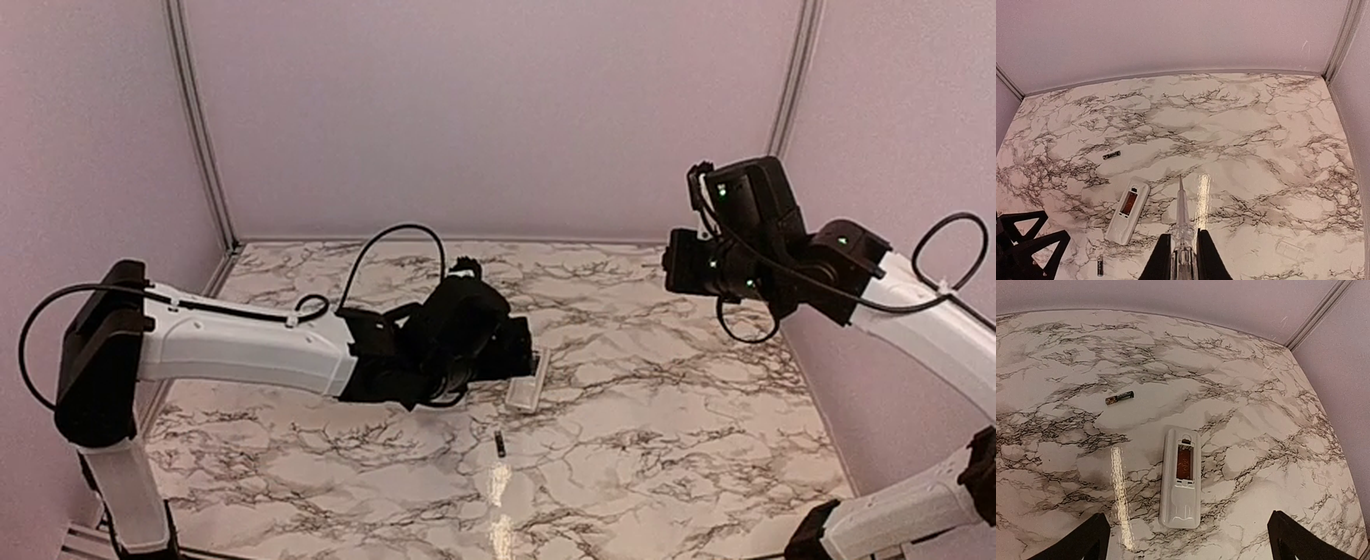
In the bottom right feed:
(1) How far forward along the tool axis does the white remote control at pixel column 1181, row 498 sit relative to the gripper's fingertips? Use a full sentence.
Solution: In the gripper's forward direction, the gap from the tips to the white remote control at pixel column 1181, row 498 measures 4.0 in.
